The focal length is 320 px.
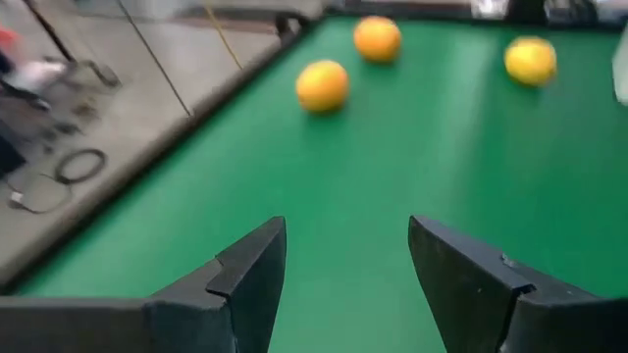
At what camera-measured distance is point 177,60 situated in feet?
8.826

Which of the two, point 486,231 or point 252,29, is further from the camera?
point 252,29

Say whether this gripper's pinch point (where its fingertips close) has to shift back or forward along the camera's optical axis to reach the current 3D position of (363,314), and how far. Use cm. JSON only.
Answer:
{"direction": "forward", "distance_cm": 13.3}

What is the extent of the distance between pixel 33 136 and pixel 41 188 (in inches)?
25.05

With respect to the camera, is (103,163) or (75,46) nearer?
(103,163)

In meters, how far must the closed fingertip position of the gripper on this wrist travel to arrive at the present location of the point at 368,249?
0.181

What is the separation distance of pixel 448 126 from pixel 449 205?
126 millimetres

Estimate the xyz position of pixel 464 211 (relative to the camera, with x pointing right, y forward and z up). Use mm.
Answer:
(139, 298, -29)

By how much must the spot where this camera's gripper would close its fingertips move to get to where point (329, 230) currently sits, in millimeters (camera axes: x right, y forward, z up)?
(2, 190, -29)

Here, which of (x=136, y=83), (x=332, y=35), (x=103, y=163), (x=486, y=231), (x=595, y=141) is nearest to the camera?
(x=486, y=231)

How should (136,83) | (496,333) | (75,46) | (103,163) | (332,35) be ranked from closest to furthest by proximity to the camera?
(496,333), (332,35), (103,163), (136,83), (75,46)

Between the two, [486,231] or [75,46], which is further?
[75,46]

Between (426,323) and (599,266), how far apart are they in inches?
5.77

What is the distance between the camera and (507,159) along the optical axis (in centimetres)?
33.7

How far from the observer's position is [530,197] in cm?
30.0

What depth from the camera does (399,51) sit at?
538 mm

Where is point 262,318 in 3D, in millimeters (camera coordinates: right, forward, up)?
(-14, 82, -36)

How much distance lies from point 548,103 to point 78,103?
9.531 feet

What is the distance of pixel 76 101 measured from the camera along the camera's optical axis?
7.845 ft

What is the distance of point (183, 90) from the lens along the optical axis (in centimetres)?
230.6

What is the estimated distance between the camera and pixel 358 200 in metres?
0.322

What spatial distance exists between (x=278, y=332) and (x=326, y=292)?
0.048 metres

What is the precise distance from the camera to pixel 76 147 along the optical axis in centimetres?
197.1

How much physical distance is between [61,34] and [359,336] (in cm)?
353.1

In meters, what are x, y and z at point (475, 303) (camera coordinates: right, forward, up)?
(0.035, 0.069, -0.027)

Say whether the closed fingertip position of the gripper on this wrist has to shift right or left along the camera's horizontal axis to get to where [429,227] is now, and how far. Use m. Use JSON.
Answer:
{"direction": "right", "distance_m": 0.022}

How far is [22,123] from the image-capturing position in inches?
87.73
